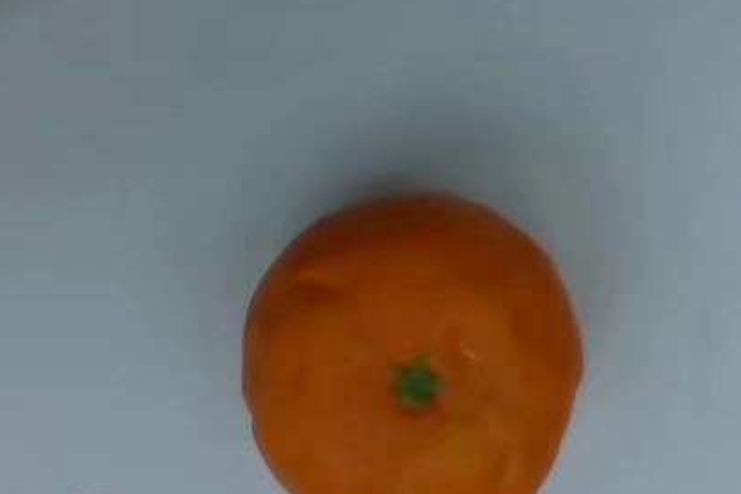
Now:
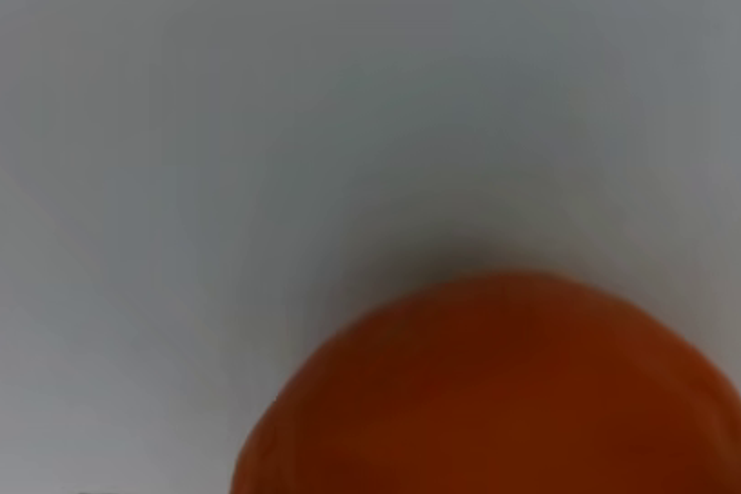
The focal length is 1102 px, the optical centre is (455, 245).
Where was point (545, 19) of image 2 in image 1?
[467, 30]
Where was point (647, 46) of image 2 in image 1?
[532, 48]
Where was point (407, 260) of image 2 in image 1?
[376, 187]
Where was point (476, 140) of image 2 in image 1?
[422, 108]
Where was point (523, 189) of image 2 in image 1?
[452, 140]
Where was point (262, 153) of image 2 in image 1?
[282, 115]
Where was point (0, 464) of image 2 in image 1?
[103, 321]
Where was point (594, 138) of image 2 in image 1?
[498, 108]
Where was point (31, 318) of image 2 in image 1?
[128, 223]
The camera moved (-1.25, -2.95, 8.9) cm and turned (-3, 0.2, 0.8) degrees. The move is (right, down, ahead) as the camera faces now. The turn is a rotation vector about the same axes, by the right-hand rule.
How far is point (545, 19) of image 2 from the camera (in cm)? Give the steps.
Match in image 1: (467, 30)
Lens distortion: small
With the camera's turn undone = (467, 30) rotated by (3, -0.2, -0.8) degrees = (460, -31)
Shift in x = 460 - 545 = -85 px
Pixels from centre = 460 - 455 = 5 px
Depth = (focal length × move right - pixels from centre × move ahead) / shift = (1102 × (-1.25) - 5 × 8.9) / (-85) = (-1377.5 - 44.5) / (-85) = -1422 / (-85) = 16.7 cm
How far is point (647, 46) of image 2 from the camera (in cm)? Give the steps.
Match in image 1: (532, 48)
Lens distortion: small
With the camera's turn undone = (532, 48) rotated by (3, -0.2, -0.8) degrees = (526, -13)
Shift in x = 526 - 647 = -121 px
Pixels from centre = 526 - 455 = 71 px
Depth = (focal length × move right - pixels from centre × move ahead) / shift = (1102 × (-1.25) - 71 × 8.9) / (-121) = (-1377.5 - 631.9) / (-121) = -2009.4 / (-121) = 16.6 cm
